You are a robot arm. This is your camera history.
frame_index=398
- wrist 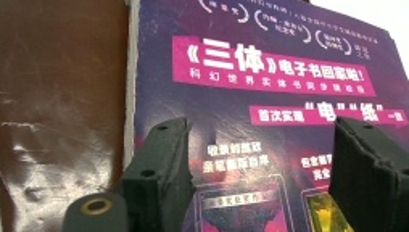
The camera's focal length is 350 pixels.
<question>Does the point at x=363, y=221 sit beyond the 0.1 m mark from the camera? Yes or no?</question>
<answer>No</answer>
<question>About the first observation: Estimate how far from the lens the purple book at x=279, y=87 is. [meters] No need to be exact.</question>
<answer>Close to 0.17 m.</answer>
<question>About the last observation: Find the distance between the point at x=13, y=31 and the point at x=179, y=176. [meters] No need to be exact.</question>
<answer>Around 0.10 m.</answer>
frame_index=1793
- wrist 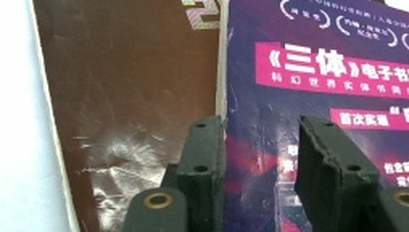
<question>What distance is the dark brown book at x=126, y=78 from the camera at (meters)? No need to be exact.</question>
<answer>That's 0.14 m.</answer>
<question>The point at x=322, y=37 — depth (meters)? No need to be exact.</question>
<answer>It's 0.18 m away.</answer>
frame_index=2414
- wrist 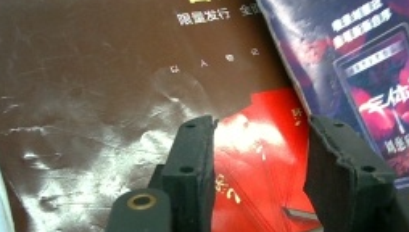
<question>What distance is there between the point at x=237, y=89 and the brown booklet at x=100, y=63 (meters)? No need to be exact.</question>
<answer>Approximately 0.06 m.</answer>
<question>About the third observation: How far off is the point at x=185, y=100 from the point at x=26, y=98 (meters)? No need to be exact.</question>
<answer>It comes to 0.06 m.</answer>
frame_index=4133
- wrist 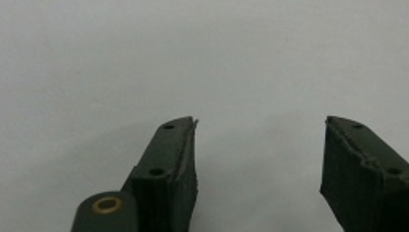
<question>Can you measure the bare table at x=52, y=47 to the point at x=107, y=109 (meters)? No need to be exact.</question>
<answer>Estimated: 0.03 m.</answer>
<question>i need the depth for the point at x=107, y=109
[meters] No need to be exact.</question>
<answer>I'd say 0.12 m.</answer>
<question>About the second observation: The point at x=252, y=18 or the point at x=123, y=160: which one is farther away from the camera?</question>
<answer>The point at x=252, y=18 is the farther one.</answer>
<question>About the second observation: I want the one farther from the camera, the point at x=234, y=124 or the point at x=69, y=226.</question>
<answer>The point at x=234, y=124 is further.</answer>
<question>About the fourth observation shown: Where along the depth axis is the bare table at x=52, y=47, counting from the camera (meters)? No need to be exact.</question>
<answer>Around 0.13 m.</answer>
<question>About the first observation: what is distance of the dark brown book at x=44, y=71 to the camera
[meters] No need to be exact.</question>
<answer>I'd say 0.14 m.</answer>
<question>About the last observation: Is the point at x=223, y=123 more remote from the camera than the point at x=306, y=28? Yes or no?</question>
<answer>No</answer>
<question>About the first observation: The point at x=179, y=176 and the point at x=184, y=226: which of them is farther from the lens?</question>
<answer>I'd go with the point at x=184, y=226.</answer>
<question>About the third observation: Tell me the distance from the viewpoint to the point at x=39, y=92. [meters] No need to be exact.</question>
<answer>Looks like 0.13 m.</answer>
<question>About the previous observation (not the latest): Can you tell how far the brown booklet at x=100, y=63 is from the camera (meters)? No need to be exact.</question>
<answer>About 0.14 m from the camera.</answer>
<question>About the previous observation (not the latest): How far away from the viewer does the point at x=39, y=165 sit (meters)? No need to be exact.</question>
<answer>I'd estimate 0.12 m.</answer>
